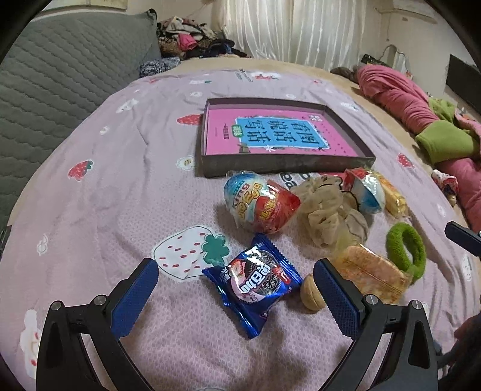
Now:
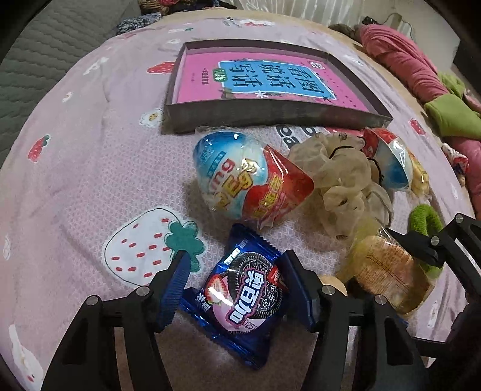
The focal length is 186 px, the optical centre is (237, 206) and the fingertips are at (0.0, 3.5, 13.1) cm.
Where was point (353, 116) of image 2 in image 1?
[341, 161]
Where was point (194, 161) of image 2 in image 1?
[223, 195]
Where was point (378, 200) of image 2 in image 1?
[353, 219]
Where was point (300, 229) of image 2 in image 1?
[296, 243]
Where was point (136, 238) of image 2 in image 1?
[180, 245]
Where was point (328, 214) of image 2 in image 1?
[314, 230]
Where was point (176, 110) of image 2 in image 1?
[206, 159]
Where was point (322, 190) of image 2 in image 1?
[308, 214]
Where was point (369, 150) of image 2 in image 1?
[348, 186]
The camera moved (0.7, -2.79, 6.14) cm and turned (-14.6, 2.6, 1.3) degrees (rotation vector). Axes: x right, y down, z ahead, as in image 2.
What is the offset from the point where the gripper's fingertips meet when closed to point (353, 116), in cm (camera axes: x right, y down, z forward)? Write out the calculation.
Same point in image 1: (341, 161)
Lens distortion: too large to triangulate
Depth ≈ 17.8 cm
Right of the camera ≈ 14.3 cm
Down from the camera ≈ -11.1 cm
Offset = (right, down, depth) - fingertips = (14.3, -11.1, 17.8) - (0.0, 3.5, 13.1) = (14.3, -14.6, 4.7) cm
Between the fingers? no
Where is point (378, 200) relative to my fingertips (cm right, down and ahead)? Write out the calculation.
Same point in image 1: (353, 219)
Lens distortion: too large to triangulate
Depth ≈ 11.3 cm
Right of the camera ≈ 10.8 cm
Down from the camera ≈ -0.5 cm
Offset = (right, down, depth) - fingertips = (10.8, -0.5, 11.3) - (0.0, 3.5, 13.1) = (10.8, -4.0, -1.8) cm
Between the fingers? no
